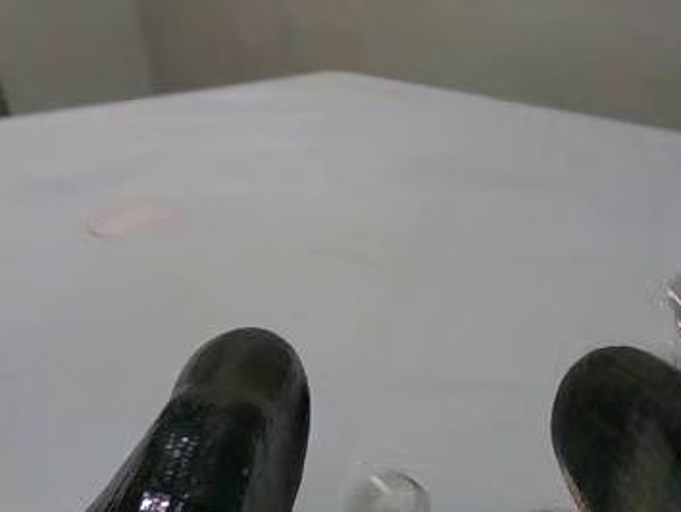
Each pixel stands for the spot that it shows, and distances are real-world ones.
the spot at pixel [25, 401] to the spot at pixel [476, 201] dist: 0.280 meters
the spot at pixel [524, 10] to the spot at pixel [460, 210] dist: 0.514 meters
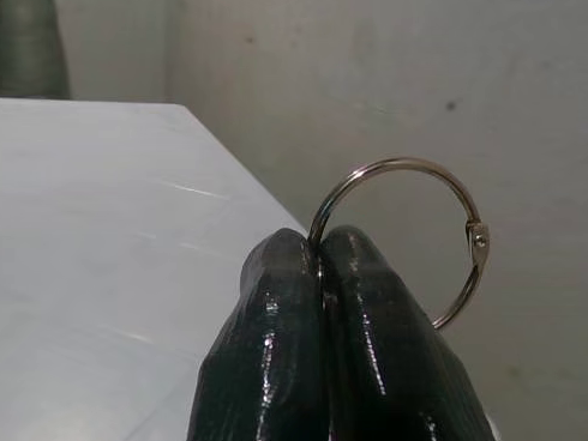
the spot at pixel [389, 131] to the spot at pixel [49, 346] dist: 0.418 meters
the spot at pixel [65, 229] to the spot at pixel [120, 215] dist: 0.053 meters
